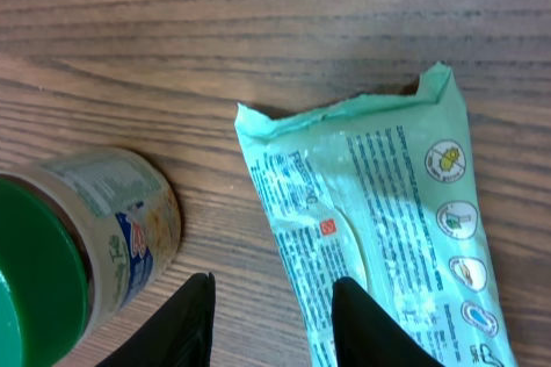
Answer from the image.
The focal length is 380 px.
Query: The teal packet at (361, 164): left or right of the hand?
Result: Pretty sure it's right.
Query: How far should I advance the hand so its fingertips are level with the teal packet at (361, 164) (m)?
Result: Close to 0.039 m.
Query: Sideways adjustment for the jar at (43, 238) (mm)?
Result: 65 mm to the left, approximately.
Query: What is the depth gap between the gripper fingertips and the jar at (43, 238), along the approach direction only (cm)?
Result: About 1.4 cm.
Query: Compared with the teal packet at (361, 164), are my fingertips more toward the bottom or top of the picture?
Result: The fingertips are nearer the bottom of the picture than the teal packet at (361, 164).
